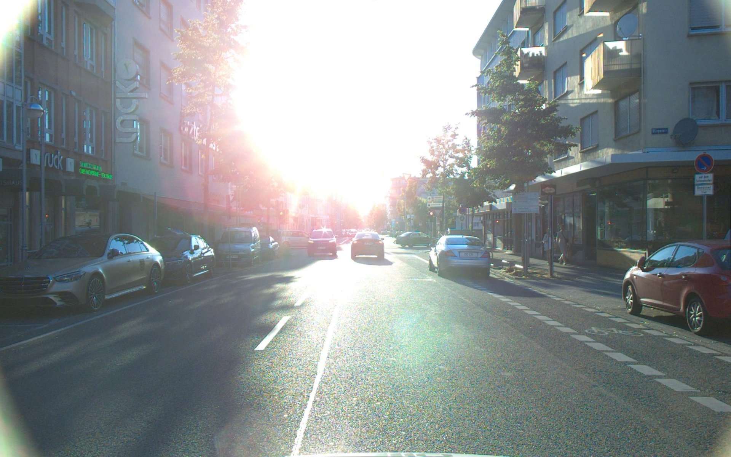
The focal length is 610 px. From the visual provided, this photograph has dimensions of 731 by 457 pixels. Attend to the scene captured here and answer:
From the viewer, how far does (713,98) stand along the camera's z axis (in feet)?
85.0

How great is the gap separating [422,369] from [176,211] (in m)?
27.6

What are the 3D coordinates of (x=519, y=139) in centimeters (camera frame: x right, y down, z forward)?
(538, -295, 2240)

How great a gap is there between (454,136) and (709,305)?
36383 mm

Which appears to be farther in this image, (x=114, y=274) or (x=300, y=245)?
(x=300, y=245)

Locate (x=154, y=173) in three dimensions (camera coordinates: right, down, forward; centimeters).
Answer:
(-1005, -228, 2845)

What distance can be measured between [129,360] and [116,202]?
18070 millimetres

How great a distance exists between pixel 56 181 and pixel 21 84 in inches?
106

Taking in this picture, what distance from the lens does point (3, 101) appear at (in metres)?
15.9

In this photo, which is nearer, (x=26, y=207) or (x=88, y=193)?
(x=26, y=207)

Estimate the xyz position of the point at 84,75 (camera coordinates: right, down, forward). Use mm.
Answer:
(-9942, -4925, 21297)

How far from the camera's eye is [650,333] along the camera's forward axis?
9.66 meters

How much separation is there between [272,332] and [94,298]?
4.88 m

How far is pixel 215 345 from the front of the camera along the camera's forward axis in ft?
26.6

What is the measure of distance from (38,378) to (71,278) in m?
5.66

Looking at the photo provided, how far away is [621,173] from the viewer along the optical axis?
24.2m

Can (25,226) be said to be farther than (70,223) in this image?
No

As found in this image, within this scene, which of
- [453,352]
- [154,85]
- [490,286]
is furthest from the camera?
[154,85]

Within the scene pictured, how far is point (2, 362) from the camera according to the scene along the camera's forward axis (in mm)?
7459

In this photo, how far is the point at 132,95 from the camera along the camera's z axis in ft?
77.9

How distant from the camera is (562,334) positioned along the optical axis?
9384mm

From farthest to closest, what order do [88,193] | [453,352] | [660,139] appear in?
[660,139] → [88,193] → [453,352]

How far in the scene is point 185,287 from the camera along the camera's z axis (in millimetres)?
16722
